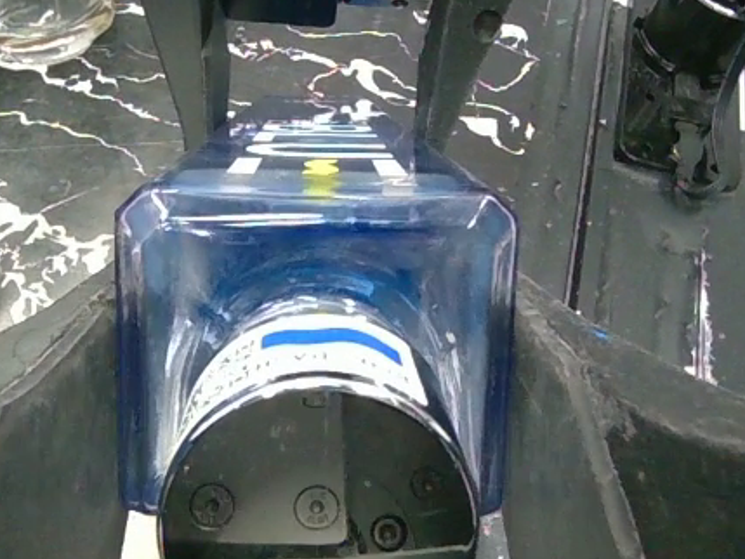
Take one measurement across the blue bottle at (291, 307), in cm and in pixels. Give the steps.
Actual size ~ 6.0 cm
Opposite edges: (118, 303), (512, 314)
Size in the image = sqrt((512 - 118)**2 + (314 - 303)**2) = 394 px
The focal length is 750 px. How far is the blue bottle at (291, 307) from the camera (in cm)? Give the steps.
Distance from the camera = focal length * actual size / size in the image = 750 * 6.0 / 394 = 11.4 cm
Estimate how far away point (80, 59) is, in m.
0.43
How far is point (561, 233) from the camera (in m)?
0.40
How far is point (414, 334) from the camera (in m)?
0.11
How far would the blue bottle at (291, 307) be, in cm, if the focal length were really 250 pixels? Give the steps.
Distance from the camera = focal length * actual size / size in the image = 250 * 6.0 / 394 = 3.8 cm
